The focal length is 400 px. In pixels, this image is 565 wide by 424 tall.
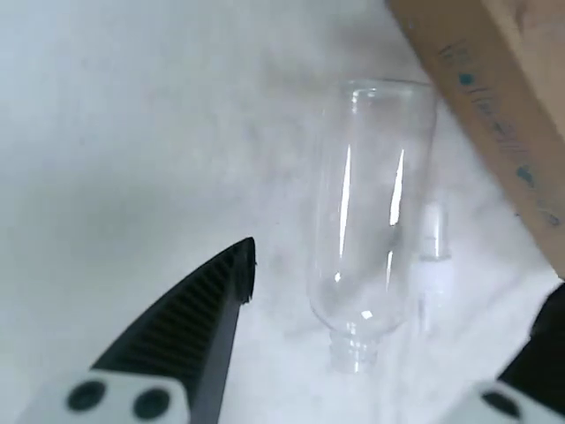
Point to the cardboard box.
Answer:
(494, 106)

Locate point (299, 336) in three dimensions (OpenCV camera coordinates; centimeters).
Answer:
(0.4, 5.6, 18.0)

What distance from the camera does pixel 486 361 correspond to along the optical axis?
0.187 m

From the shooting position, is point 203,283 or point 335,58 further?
point 335,58

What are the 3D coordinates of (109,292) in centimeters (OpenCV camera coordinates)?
(-7.9, 3.5, 17.3)

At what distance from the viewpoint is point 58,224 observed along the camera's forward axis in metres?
0.169

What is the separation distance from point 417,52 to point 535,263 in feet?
0.359

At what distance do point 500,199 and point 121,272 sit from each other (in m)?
0.170

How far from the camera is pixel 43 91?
0.162 metres

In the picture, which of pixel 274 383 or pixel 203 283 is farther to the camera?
pixel 274 383

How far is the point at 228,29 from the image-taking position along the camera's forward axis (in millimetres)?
162

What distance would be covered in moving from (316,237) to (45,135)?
0.121 m

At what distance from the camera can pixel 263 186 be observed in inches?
6.77

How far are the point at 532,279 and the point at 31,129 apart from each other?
22.8cm

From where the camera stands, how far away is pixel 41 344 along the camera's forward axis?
0.176 metres

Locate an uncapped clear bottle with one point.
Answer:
[371,203]

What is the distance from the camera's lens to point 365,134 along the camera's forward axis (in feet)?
0.561

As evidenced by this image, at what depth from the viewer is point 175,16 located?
161mm

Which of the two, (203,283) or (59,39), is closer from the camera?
(203,283)
